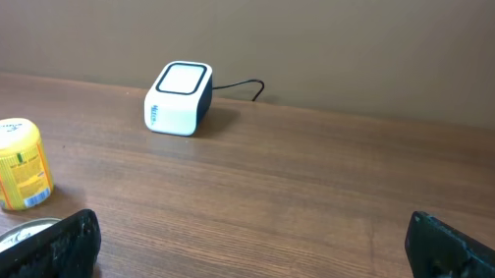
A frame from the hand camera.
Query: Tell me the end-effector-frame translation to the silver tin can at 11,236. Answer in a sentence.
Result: In gripper coordinates, the offset from the fingertips to the silver tin can at 11,236 is 21.7 cm left, 14.9 cm down and 13.6 cm forward.
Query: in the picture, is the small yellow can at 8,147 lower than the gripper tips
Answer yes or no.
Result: No.
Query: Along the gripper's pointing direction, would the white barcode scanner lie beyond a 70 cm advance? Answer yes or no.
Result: no
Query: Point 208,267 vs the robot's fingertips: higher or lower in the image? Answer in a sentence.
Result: In the image, point 208,267 appears lower than the robot's fingertips.
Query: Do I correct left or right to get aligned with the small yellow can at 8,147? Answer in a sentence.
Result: In the photo, the small yellow can at 8,147 is found to the left of the gripper.
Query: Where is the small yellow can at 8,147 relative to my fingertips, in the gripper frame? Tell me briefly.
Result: Go 25.2 cm left, 9.9 cm down and 20.4 cm forward.
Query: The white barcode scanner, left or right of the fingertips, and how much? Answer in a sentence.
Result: To line the gripper up with the white barcode scanner, it needs to move 12.0 cm left.
